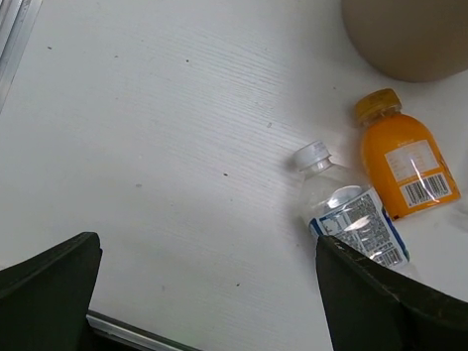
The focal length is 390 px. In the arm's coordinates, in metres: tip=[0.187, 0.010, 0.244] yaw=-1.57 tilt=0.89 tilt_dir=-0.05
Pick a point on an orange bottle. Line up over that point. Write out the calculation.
Orange bottle: pixel (407, 168)
Going straight down, the gripper lands at: (203, 217)
Gap right in the image ≈ 0.170 m
Gap up in the image ≈ 0.043 m
Image right, in the arm's axes = (cos(yaw), sin(yaw)) = (cos(-1.57), sin(-1.57)) = (0.001, -1.000)
Image up, in the arm's axes = (-sin(yaw), cos(yaw)) = (1.000, 0.001)
Move = gap right × image right + gap up × image up = 0.170 × (0.001, -1.000) + 0.043 × (1.000, 0.001) = (0.043, -0.170) m
New position = tip + move = (0.187, 0.010) + (0.043, -0.170) = (0.230, -0.160) m
Length of the move = √(0.043² + (-0.170)²) = 0.175 m
Lined up before the move (within 0.02 m)? 0.175 ≥ 0.02, so no
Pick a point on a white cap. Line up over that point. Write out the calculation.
White cap: pixel (316, 151)
Going straight down, the gripper lands at: (203, 217)
Gap right in the image ≈ 0.100 m
Gap up in the image ≈ 0.060 m
Image right, in the arm's axes = (cos(yaw), sin(yaw)) = (cos(-1.57), sin(-1.57)) = (0.001, -1.000)
Image up, in the arm's axes = (-sin(yaw), cos(yaw)) = (1.000, 0.001)
Move = gap right × image right + gap up × image up = 0.100 × (0.001, -1.000) + 0.060 × (1.000, 0.001) = (0.060, -0.100) m
New position = tip + move = (0.187, 0.010) + (0.060, -0.100) = (0.247, -0.090) m
Length of the move = √(0.060² + (-0.100)²) = 0.117 m
Lined up before the move (within 0.02 m)? 0.117 ≥ 0.02, so no
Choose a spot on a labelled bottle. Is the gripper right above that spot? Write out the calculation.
Labelled bottle: pixel (340, 205)
Going straight down, the gripper lands at: (203, 217)
Gap right in the image ≈ 0.114 m
Gap up in the image ≈ 0.012 m
Image right, in the arm's axes = (cos(yaw), sin(yaw)) = (cos(-1.57), sin(-1.57)) = (0.001, -1.000)
Image up, in the arm's axes = (-sin(yaw), cos(yaw)) = (1.000, 0.001)
Move = gap right × image right + gap up × image up = 0.114 × (0.001, -1.000) + 0.012 × (1.000, 0.001) = (0.012, -0.114) m
New position = tip + move = (0.187, 0.010) + (0.012, -0.114) = (0.199, -0.104) m
Length of the move = √(0.012² + (-0.114)²) = 0.115 m
Lined up (within 0.02 m)? 0.115 ≥ 0.02, so no
